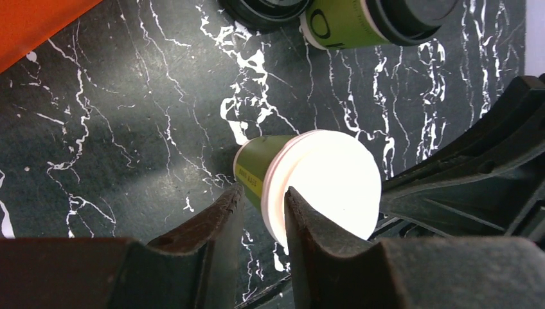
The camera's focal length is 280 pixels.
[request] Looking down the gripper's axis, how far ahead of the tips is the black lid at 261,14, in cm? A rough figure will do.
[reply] ~16 centimeters.
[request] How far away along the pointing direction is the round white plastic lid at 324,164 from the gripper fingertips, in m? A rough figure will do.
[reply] ~0.03 meters.
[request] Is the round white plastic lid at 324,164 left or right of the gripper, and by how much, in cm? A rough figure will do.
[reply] Right 4 centimeters.
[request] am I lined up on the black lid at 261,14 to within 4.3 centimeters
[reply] Yes.
